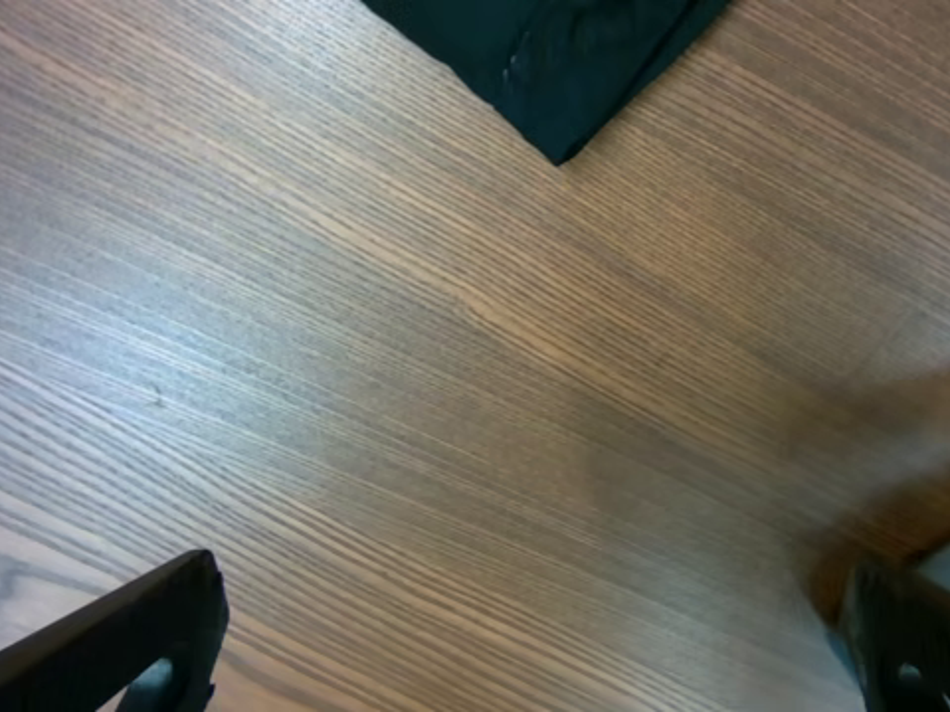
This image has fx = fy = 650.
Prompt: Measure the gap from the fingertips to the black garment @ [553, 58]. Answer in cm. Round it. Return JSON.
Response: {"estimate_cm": 17}

